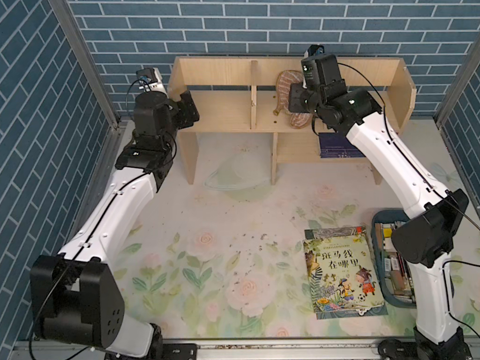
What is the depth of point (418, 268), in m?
0.586
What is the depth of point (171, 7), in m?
0.940
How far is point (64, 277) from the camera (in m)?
0.416
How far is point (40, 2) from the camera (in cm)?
87.0
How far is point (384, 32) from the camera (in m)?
1.013
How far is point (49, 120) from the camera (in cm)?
88.3
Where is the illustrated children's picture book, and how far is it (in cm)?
(345, 284), 85.0 cm
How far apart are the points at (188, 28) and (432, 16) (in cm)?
69.9
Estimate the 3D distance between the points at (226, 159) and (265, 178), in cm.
14.5
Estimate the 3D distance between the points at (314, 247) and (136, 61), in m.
0.776
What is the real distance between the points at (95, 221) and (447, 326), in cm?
64.0
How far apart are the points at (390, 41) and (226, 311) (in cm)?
86.8
